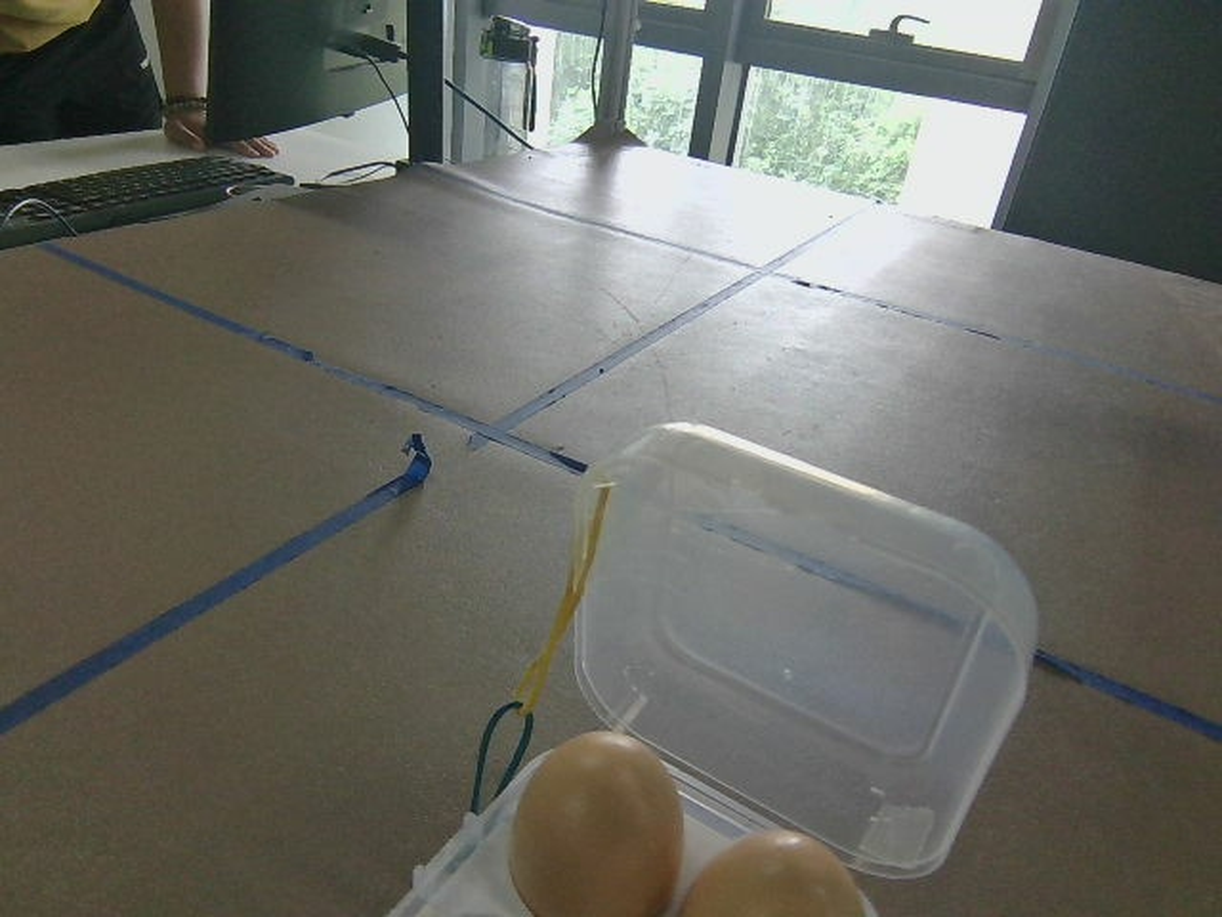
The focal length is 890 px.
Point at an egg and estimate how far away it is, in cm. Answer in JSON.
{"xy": [596, 839], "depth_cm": 20.2}
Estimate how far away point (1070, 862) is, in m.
0.281
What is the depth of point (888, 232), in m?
0.978
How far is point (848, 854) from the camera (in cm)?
26.9
